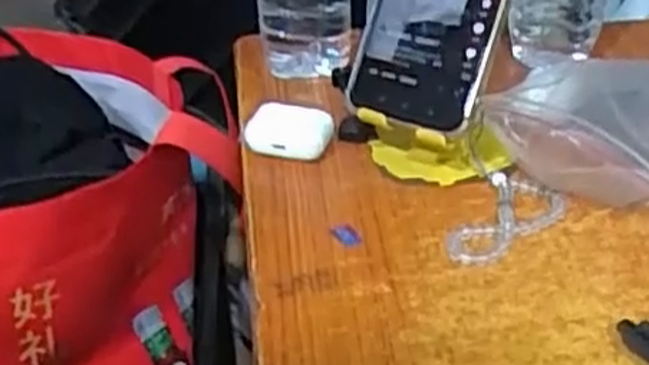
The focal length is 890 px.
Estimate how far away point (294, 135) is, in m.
0.521
